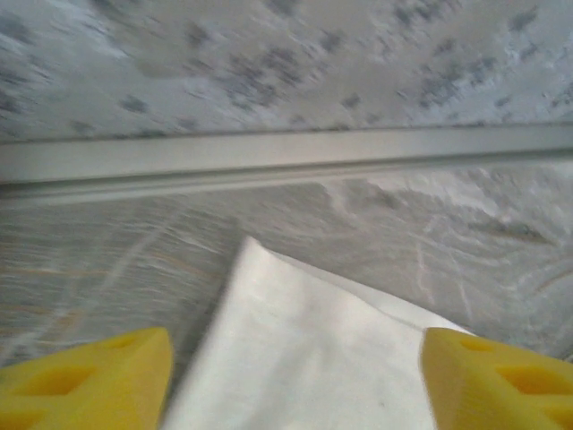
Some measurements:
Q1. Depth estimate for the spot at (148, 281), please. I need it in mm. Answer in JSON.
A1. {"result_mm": 161}

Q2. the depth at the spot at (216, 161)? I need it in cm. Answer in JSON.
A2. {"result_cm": 20.6}

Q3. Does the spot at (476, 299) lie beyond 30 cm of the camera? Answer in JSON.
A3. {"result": false}

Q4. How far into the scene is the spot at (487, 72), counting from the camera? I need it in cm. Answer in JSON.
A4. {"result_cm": 19.6}

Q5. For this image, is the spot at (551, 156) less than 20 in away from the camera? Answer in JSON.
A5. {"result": true}

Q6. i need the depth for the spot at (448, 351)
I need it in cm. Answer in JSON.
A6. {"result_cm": 7.8}

